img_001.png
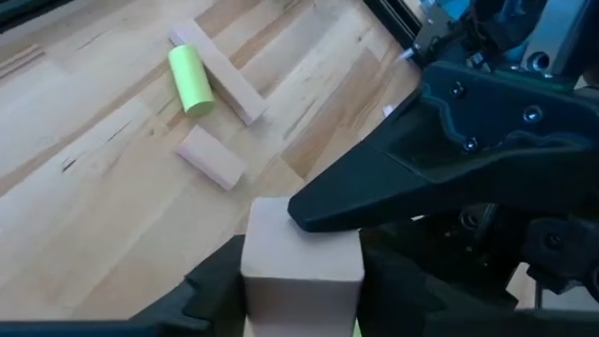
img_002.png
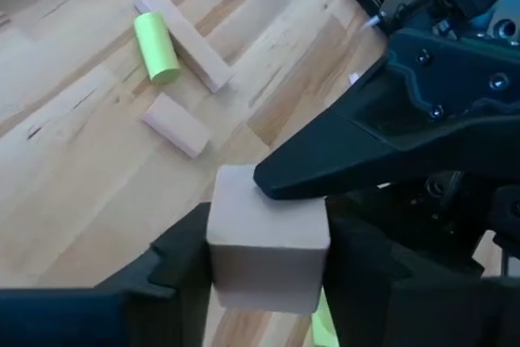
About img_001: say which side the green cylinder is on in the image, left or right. Left
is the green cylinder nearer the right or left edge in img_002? Left
